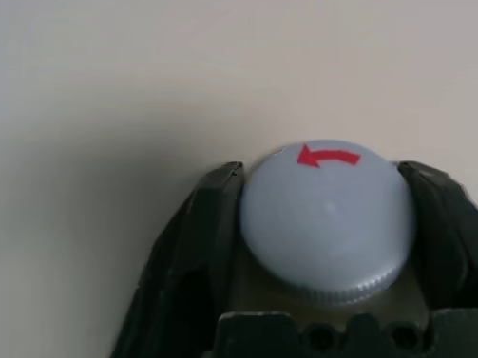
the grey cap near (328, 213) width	5 cm.
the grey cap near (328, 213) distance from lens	10 cm.
